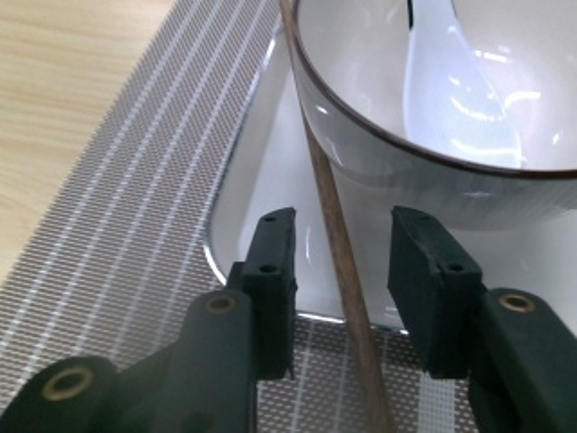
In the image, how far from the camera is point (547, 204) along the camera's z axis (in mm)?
92

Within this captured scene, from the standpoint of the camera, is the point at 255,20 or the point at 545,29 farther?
the point at 255,20

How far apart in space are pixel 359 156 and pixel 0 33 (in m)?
0.232

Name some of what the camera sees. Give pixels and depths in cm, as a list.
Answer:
- striped mat (109,224): 15.9 cm
- white spoon (460,100): 13.8 cm
- white tray (262,181): 16.2 cm
- bowl (487,190): 8.7 cm

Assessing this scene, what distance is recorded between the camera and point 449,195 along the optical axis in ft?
0.305

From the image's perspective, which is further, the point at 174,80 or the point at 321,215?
the point at 174,80

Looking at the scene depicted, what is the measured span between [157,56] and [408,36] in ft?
0.436

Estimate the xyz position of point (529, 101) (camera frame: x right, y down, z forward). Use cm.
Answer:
(8.7, -4.2, 13.6)

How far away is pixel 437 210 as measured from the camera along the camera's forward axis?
0.090 m

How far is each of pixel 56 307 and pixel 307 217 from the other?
0.095 m

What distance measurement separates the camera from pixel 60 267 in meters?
0.150

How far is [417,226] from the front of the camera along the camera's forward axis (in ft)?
0.286

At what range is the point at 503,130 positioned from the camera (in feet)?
0.444

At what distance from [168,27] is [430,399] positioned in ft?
0.720

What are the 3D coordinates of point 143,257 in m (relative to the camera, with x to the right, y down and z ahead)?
(-0.054, 0.015, 0.150)

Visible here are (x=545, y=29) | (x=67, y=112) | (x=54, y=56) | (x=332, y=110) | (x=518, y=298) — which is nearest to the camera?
(x=518, y=298)

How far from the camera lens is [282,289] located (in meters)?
0.073

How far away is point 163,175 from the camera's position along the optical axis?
6.66 inches
